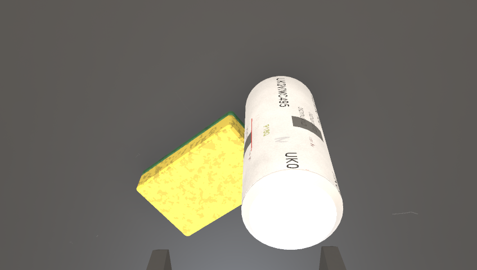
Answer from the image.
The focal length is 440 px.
> Relative to my fingertips, how far to the side is the sponge at <199, 176> in mm? Roughly is fine. Number only. Positive means right.
-32
> Within 30 mm, is the end effector aimed at the can at <287, 168>?
nope
> The can at <287, 168>: still ahead of the fingertips after they advance 200 mm in the direction they face?
nope
> fingertips to the sponge at <199, 176>, forward component along the gripper's pointing direction only in mm? Roughly is fine. Number only.
193
> Quick one: depth of the surface at <18, 196> in mm? Roughly is fine. Number only.
395
> What's the distance from the claw tips to the surface at <302, 153> in mm? Roughly is fine. Number only.
118
> How far apart are the fingertips and the surface at <278, 41> in mm? Roughly is fine. Number only.
225
> Tell me the sideways distance I'd have to cover to line up with the surface at <18, 196>. Use mm. Roughly is fine. Number only. Use signs: + is right.
-199
